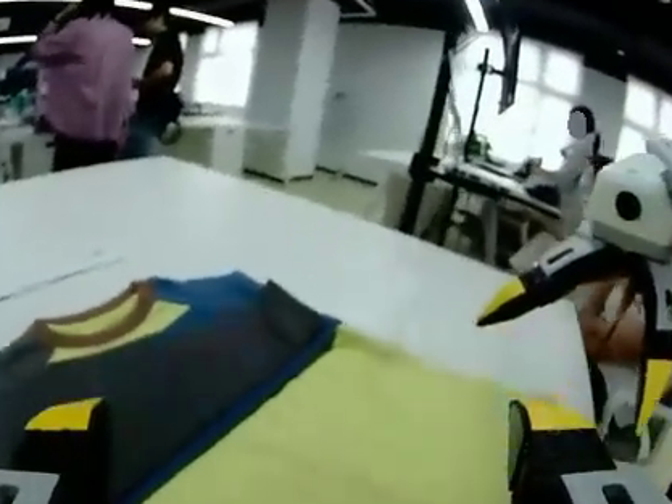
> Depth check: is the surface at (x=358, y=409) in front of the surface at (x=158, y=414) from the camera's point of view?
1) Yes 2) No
2
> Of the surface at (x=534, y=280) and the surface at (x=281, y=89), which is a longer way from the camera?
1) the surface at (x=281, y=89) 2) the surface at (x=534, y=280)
1
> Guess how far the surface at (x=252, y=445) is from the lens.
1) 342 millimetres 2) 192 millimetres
2
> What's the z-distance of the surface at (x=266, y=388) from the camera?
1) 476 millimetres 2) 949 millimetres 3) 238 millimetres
3
